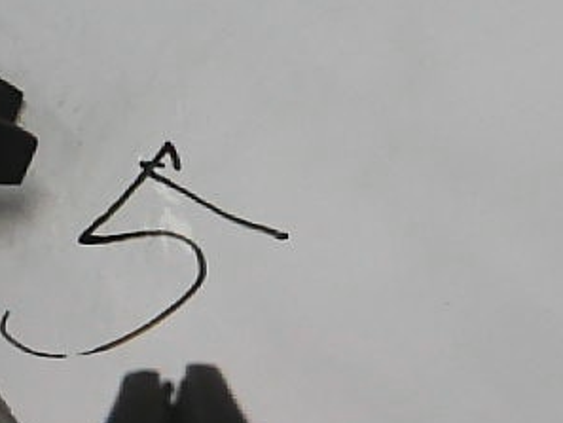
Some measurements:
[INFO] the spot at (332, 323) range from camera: 329 mm
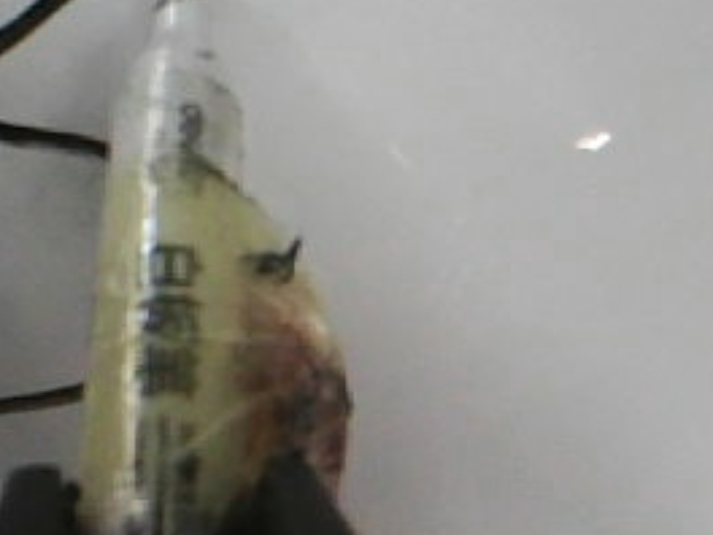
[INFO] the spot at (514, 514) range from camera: 179 mm
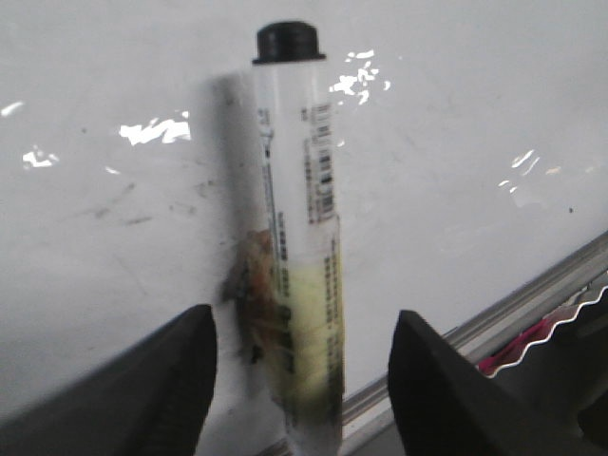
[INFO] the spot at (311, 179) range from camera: 88 mm
